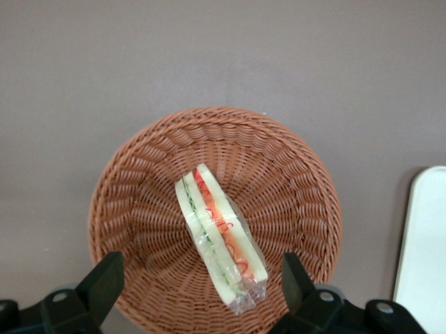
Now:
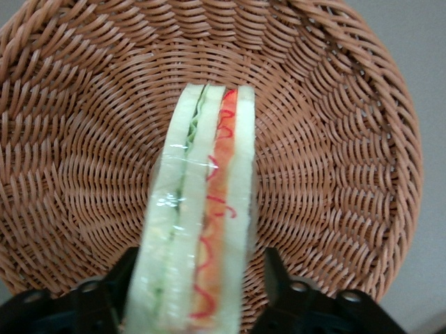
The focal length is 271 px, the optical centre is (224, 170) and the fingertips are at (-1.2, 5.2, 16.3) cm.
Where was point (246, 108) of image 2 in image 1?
[206, 175]
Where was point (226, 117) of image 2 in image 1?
[202, 185]
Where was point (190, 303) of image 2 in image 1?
[237, 269]
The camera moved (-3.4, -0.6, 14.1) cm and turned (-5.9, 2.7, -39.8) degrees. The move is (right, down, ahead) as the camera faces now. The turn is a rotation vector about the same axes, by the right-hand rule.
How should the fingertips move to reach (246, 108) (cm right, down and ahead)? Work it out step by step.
Same point in image 1: (206, 175)
Lens distortion: small
Without the rotation = (206, 175) rotated by (5.9, -2.7, 39.8) degrees = (204, 132)
Shift in x = 204 − 246 = -42 px
Pixels from centre = 204 − 224 = -20 px
Depth = (focal length × move right − pixels from centre × move ahead) / shift = (271 × (-3.4) − (-20) × 14.1) / (-42) = (-921.4 − (-282)) / (-42) = -639.4 / (-42) = 15.2 cm
Right of the camera = (x − centre x) × depth / focal length = (246 − 224) × 15.2 / 271 = 1.2 cm
Down from the camera = (y − centre y) × depth / focal length = (108 − 170) × 15.2 / 271 = -3.5 cm
Offset = (right, down, depth) − fingertips = (1.2, -3.5, 15.2) − (-1.2, 5.2, 16.3) = (2.4, -8.7, -1.1) cm
Between the fingers? no
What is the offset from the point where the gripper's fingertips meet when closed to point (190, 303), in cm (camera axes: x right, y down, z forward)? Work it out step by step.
Same point in image 1: (237, 269)
Lens distortion: small
Without the rotation = (237, 269) rotated by (5.9, -2.7, 39.8) degrees = (170, 223)
Shift in y = 223 − 303 = -80 px
Pixels from centre = 223 − 170 = 53 px
Depth = (focal length × move down − pixels from centre × move ahead) / shift = (271 × (-0.6) − 53 × 14.1) / (-80) = (-162.6 − 747.3) / (-80) = -909.9 / (-80) = 11.4 cm
Right of the camera = (x − centre x) × depth / focal length = (190 − 224) × 11.4 / 271 = -1.4 cm
Down from the camera = (y − centre y) × depth / focal length = (303 − 170) × 11.4 / 271 = 5.6 cm
Offset = (right, down, depth) − fingertips = (-1.4, 5.6, 11.4) − (-1.2, 5.2, 16.3) = (-0.2, 0.4, -4.9) cm
Between the fingers? maybe
